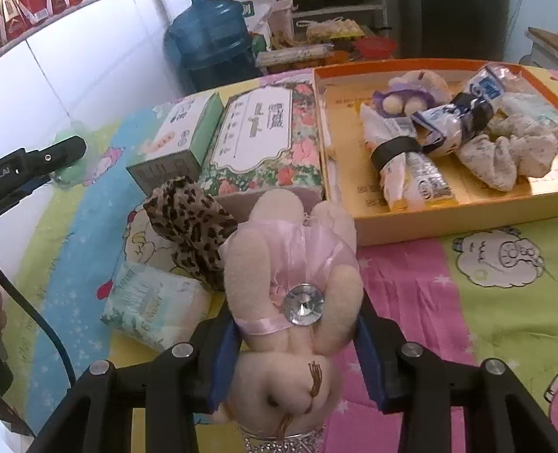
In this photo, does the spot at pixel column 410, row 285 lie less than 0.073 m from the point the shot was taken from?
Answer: nope
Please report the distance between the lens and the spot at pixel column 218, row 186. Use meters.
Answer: approx. 0.176 m
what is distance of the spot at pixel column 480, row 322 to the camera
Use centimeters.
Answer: approx. 13.7 cm
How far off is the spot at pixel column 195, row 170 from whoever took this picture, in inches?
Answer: approx. 8.3 in
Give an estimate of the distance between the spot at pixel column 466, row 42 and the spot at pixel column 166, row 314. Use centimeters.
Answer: approx. 219.7 cm
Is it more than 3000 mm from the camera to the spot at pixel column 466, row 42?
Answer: nope
